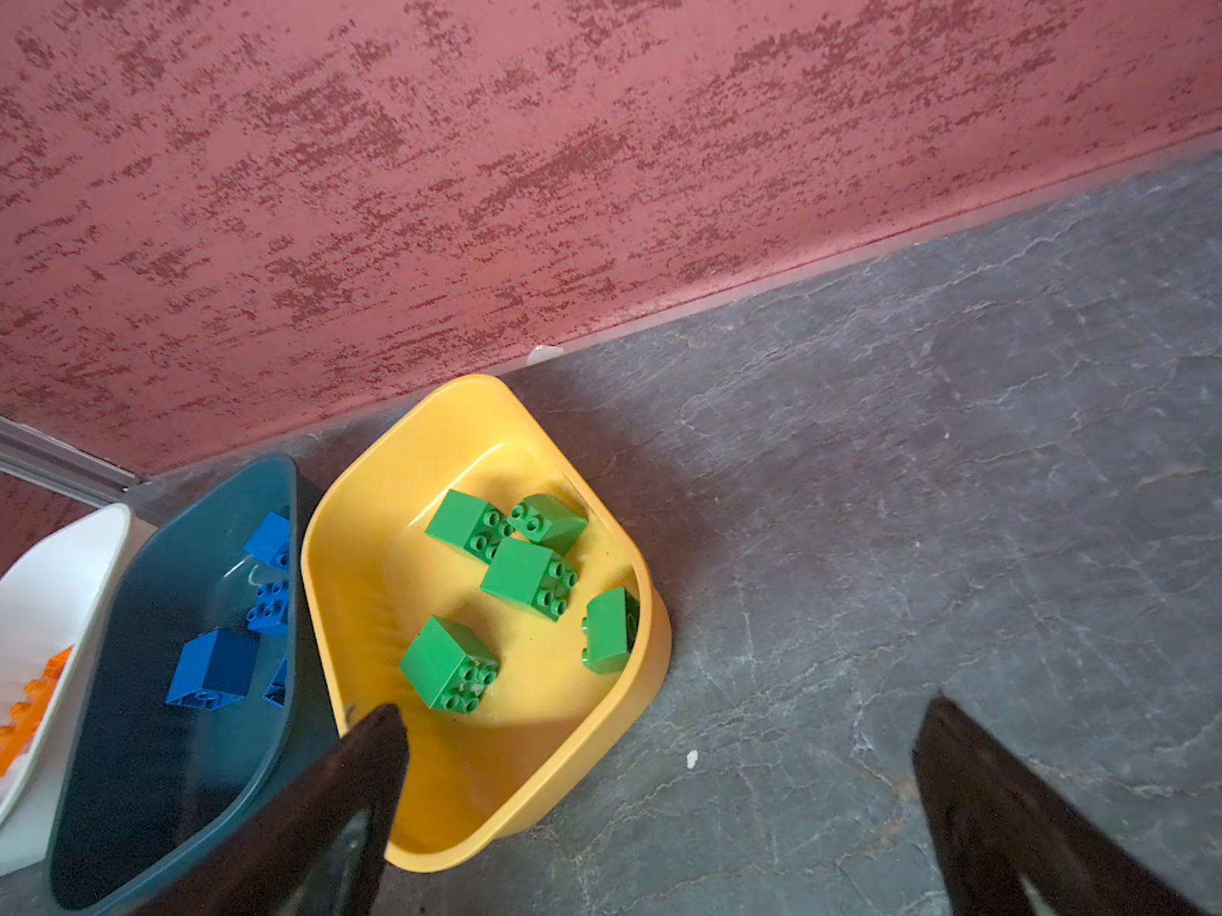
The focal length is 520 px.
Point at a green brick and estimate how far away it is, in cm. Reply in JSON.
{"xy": [448, 665], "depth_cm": 28.7}
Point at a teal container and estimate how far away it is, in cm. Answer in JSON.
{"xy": [174, 772], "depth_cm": 34.8}
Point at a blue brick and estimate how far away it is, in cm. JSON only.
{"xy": [216, 665], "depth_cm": 36.3}
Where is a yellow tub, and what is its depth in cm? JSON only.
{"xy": [495, 762], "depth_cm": 28.4}
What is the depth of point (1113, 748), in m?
0.20
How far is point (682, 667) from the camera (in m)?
0.28
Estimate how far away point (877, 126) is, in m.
0.33
